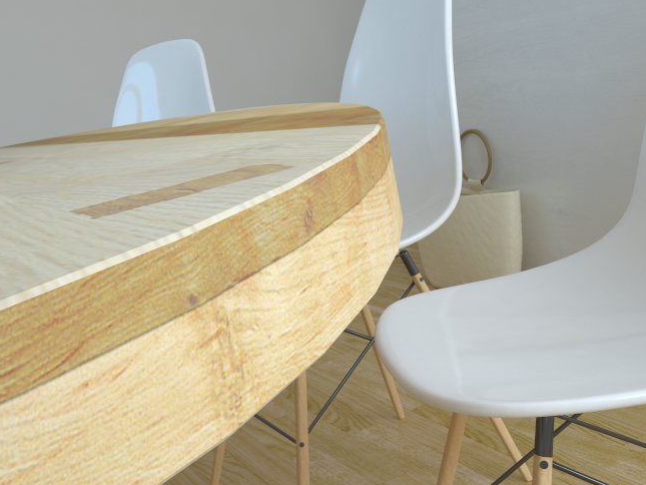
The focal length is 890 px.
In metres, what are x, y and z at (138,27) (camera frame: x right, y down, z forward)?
(-0.98, -1.14, 4.64)

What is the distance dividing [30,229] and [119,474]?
14cm

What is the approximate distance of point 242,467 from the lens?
182 cm

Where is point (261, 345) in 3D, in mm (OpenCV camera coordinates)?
(-21, 34, 298)

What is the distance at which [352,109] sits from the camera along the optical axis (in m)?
0.70

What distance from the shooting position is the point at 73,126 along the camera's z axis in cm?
453

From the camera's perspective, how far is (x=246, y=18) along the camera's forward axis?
4.92 m

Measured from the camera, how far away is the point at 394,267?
3227mm

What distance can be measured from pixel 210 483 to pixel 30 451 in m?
1.55

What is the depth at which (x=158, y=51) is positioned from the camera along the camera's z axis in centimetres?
231

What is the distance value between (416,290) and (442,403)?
2.14 meters

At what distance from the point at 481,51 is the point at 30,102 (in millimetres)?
2703

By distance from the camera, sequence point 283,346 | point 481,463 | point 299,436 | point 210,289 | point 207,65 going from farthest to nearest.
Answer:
point 207,65, point 481,463, point 299,436, point 283,346, point 210,289

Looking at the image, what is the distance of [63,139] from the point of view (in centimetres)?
154

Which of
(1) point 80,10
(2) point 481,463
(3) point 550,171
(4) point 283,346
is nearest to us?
(4) point 283,346

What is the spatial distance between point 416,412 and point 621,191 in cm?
78

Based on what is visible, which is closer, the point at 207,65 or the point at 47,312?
the point at 47,312

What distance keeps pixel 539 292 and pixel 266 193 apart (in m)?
0.78

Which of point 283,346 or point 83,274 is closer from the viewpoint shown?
point 83,274

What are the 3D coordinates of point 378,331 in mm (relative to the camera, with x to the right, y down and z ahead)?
(60, 96, 966)

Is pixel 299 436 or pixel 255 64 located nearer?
pixel 299 436

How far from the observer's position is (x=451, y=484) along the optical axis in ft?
3.45

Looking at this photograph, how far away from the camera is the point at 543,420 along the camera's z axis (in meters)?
0.79
